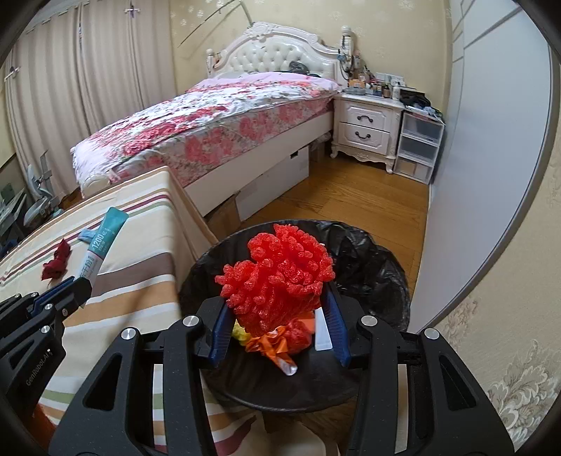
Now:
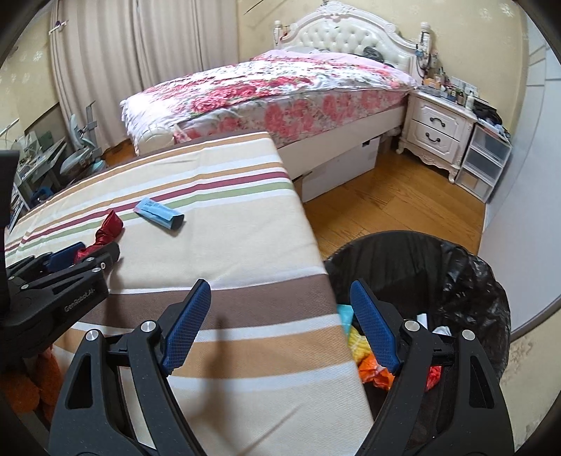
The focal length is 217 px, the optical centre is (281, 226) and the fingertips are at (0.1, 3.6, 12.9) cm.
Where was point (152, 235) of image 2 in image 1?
[85, 250]
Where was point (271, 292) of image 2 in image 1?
[135, 267]
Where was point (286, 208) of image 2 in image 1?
[158, 217]
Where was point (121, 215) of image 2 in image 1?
[70, 242]
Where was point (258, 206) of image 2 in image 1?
[142, 220]
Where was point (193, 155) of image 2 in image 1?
[114, 194]
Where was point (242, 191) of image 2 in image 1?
[138, 212]
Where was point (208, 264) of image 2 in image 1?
[110, 259]
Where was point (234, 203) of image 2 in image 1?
[131, 220]
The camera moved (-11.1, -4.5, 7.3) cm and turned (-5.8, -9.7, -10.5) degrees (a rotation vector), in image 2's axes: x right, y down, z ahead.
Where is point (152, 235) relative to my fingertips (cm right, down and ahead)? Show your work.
Match in image 1: (85, 250)
Lens distortion: too large to triangulate
Depth by eye ≈ 17.5 cm
Right of the camera ≈ -11.9 cm
Down from the camera ≈ 0.9 cm
From the fingertips = (right, down, depth) − fingertips = (-11.9, 0.9, 17.5) − (0.1, 3.6, 12.9) = (-12.0, -2.7, 4.6) cm
Would the fingertips close on that exact spot? no
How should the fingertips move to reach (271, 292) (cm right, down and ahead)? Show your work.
Match in image 1: (135, 267)
Lens distortion: too large to triangulate
Depth by eye ≈ 13.4 cm
Right of the camera = (x − centre x) × depth / focal length = (271 − 281) × 13.4 / 217 = -0.6 cm
Down from the camera = (y − centre y) × depth / focal length = (292 − 226) × 13.4 / 217 = 4.1 cm
From the fingertips = (right, down, depth) − fingertips = (-0.6, 4.1, 13.4) − (0.1, 3.6, 12.9) = (-0.7, 0.5, 0.5) cm
Would the fingertips close on that exact spot? yes
